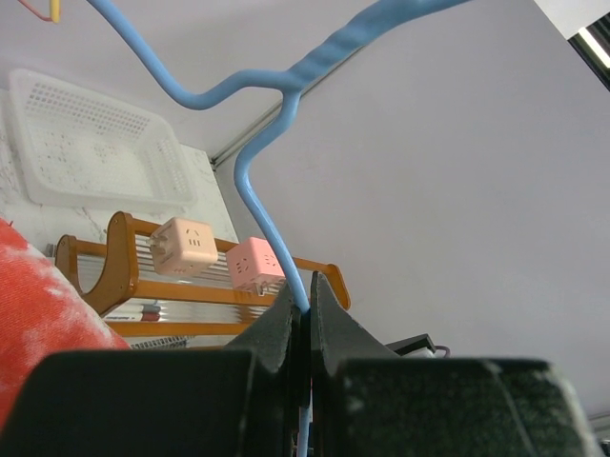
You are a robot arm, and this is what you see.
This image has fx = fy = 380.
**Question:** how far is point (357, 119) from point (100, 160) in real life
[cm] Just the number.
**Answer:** 64.8

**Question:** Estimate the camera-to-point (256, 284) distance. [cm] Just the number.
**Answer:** 55.2

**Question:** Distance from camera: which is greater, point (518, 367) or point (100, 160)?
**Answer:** point (100, 160)

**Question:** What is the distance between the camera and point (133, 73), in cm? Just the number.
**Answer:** 83.6

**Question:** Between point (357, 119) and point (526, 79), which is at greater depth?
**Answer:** point (357, 119)

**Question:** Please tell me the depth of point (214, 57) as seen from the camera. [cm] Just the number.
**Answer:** 88.8

